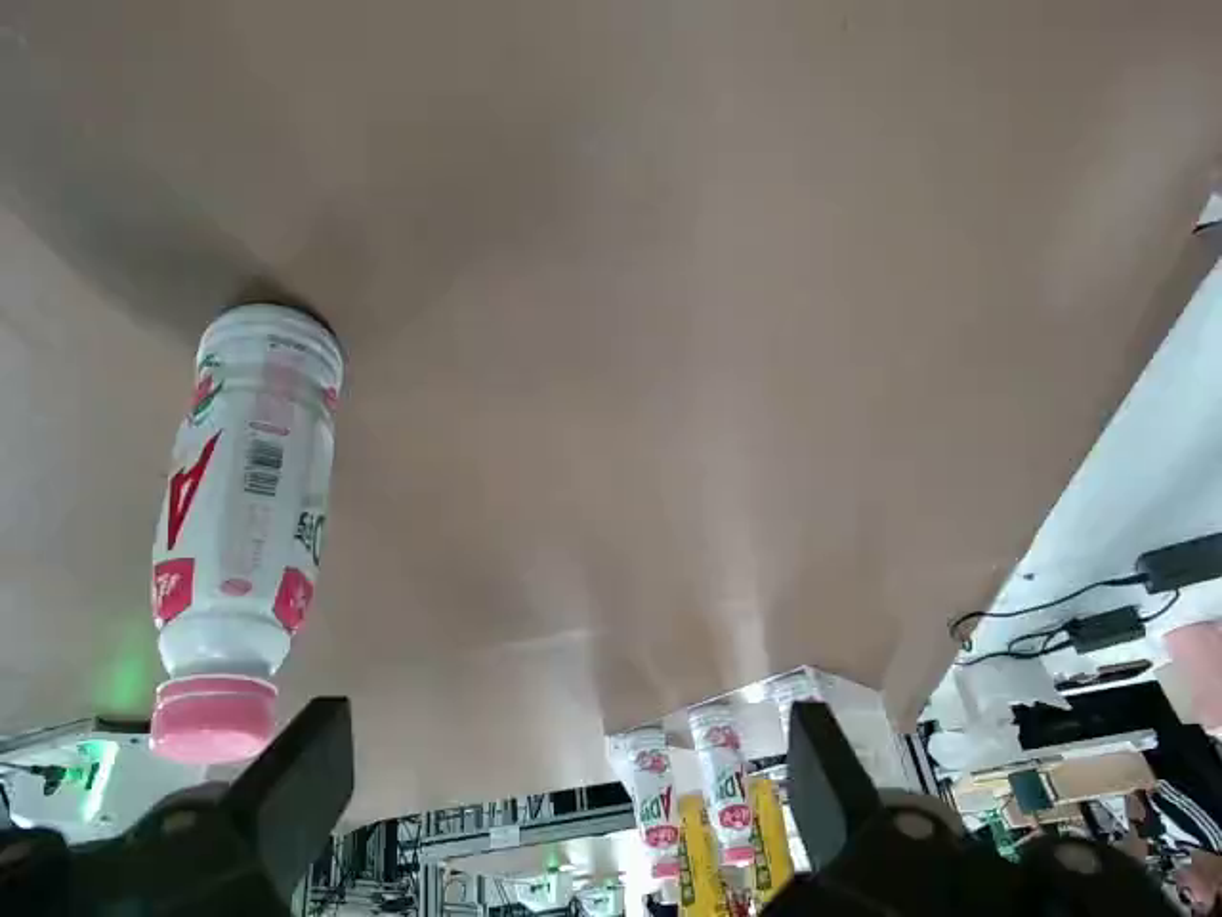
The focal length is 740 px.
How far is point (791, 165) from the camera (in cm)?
32.8
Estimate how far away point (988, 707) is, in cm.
107.1
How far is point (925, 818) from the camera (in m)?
0.095
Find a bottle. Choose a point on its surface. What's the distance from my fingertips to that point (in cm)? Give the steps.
Where the fingertips would meet: pixel (575, 709), depth ≈ 15.6 cm
Bottle: pixel (247, 514), depth ≈ 29.3 cm
Forward = object depth − fingertip depth = 29.3 − 15.6 = 13.7 cm
Right of the fingertips ≈ -13.8 cm
Down from the fingertips ≈ -3.2 cm
Total distance = √(forward² + right² + down²) = √(13.7² + (-13.8)² + (-3.2)²) = 19.7 cm
